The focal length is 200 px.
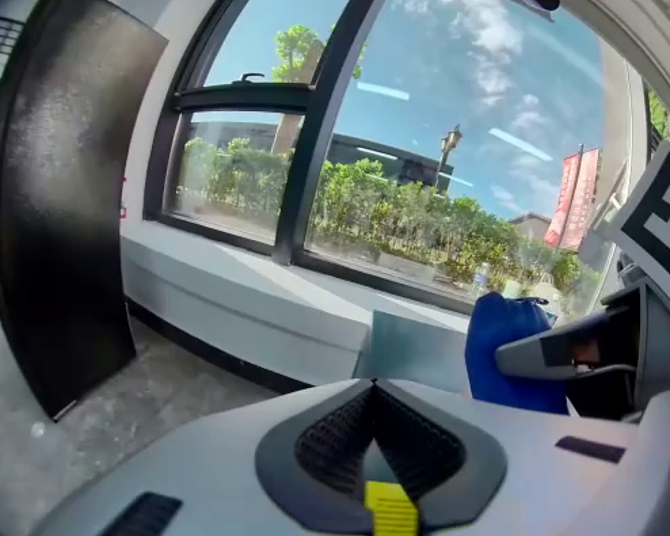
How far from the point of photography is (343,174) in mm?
826

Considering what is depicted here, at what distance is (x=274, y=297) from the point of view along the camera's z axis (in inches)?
22.34

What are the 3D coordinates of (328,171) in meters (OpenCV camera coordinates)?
(-0.034, -0.405, 0.835)

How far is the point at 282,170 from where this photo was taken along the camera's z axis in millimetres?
873

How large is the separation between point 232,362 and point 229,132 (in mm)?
1038

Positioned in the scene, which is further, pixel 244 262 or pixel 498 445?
pixel 244 262

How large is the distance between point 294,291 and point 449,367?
0.475 meters

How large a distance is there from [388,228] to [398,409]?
32.23 inches

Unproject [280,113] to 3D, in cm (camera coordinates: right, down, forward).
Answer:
(-26.7, -69.0, 81.8)

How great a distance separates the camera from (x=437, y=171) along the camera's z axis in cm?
74.1

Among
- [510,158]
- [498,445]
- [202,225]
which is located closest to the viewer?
[498,445]

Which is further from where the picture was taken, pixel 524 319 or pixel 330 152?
pixel 330 152

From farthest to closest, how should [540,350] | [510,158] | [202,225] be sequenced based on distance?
[202,225], [510,158], [540,350]

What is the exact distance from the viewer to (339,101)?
71.7 cm

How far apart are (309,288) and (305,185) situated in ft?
1.244

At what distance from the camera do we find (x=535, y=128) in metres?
0.574

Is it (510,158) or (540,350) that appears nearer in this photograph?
(540,350)

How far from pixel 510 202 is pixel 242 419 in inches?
42.32

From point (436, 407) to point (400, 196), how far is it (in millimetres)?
845

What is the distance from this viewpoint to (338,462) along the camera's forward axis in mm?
71

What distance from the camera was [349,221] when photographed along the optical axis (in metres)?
0.865

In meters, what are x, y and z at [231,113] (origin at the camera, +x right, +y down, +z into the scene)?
(-0.541, -0.765, 0.875)

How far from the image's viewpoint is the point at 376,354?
0.831 ft
